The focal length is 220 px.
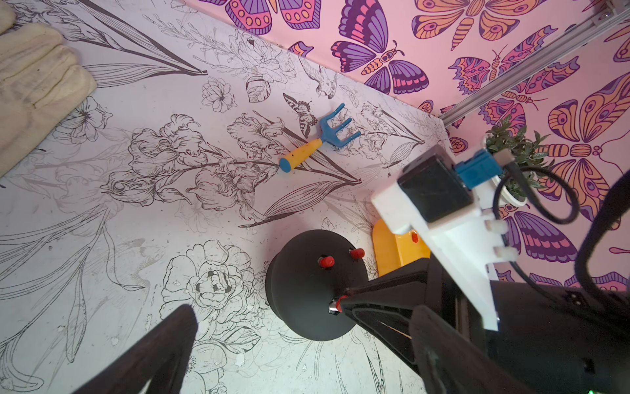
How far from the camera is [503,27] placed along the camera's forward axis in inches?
21.23

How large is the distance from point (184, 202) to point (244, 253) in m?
0.100

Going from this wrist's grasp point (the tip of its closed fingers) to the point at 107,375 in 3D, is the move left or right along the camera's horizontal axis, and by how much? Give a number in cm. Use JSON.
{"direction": "left", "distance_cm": 5.3}

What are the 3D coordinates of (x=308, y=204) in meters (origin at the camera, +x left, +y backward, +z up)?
(-0.008, -0.380, -0.018)

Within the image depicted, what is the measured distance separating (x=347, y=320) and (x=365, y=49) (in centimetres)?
56.6

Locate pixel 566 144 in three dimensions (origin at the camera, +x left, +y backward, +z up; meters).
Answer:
(-0.680, -0.571, 0.119)

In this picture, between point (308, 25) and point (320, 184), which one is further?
point (308, 25)

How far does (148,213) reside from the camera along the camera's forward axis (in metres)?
0.262

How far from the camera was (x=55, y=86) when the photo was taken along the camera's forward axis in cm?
24.9

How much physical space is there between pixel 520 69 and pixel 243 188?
0.847m

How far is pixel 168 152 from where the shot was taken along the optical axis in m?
0.296

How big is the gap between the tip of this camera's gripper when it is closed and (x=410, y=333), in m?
0.049

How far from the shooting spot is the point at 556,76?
59.6 centimetres

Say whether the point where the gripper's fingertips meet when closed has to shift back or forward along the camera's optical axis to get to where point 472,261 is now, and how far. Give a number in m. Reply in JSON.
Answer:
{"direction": "forward", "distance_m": 0.028}

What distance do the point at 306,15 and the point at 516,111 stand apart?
0.676 metres

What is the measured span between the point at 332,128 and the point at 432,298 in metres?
0.391

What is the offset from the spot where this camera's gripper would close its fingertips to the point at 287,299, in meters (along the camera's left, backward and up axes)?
(0.017, -0.127, -0.049)

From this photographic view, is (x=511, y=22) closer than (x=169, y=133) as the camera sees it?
No

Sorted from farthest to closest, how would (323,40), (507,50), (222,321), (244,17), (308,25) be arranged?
(507,50) > (323,40) > (308,25) > (244,17) > (222,321)

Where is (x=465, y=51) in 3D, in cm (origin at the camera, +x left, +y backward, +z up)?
(-43.0, -58.5, 35.4)

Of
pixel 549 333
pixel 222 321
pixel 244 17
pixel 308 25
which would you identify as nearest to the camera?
pixel 549 333

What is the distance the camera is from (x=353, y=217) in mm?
422

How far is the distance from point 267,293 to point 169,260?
125 millimetres

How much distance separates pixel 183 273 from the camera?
0.259 meters

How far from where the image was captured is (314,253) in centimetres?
23.6

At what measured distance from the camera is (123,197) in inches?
10.05

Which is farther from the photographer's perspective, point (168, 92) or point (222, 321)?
point (168, 92)
